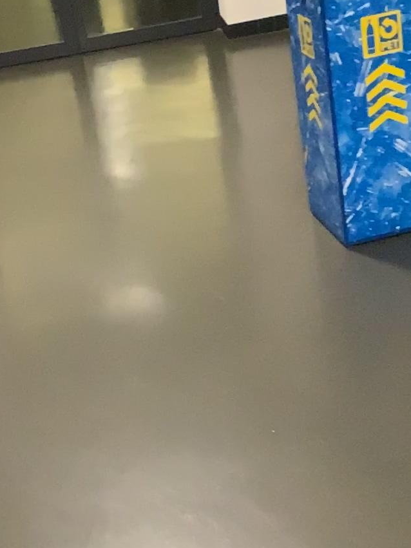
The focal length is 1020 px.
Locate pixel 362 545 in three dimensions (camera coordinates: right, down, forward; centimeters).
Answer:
(32, 55, 209)

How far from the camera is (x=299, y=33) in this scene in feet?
10.8

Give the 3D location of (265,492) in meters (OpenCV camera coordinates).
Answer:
(0.13, 0.48, 2.29)

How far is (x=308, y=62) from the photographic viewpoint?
328cm

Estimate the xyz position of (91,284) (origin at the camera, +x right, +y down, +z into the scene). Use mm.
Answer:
(-374, 34, 3360)

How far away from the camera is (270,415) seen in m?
2.56

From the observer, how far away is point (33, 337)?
10.1 ft

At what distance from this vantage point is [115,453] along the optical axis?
2.50 metres

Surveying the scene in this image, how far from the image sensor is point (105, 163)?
445 centimetres

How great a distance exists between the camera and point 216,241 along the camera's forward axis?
3548mm

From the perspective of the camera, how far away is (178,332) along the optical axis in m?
2.99

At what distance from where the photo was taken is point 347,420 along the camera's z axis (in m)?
2.49
